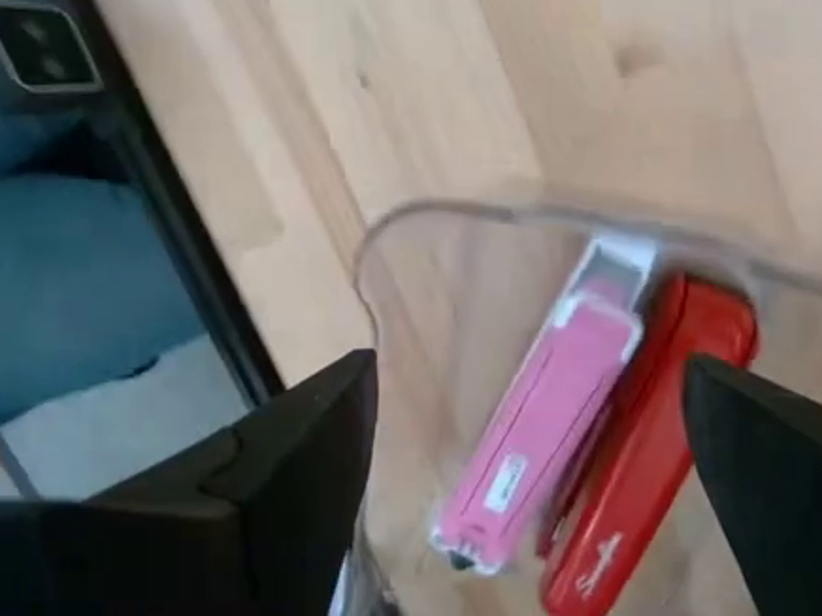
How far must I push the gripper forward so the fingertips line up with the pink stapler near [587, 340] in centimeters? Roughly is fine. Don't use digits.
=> twelve centimetres
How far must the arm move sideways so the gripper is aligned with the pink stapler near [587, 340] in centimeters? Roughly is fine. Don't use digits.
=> right: three centimetres
